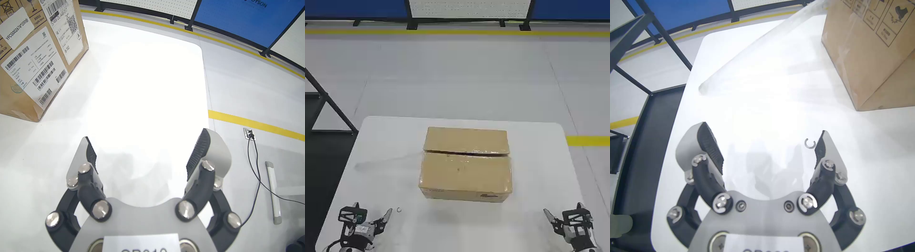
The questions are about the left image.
Which of the two, the point at (223, 114) or the point at (67, 225), is further from the camera?
A. the point at (67, 225)
B. the point at (223, 114)
B
How far back from the lens is the point at (134, 144)?
A. 13 cm
B. 20 cm
B
What is the distance between the camera and the point at (206, 38)?
A. 180 cm
B. 112 cm
A
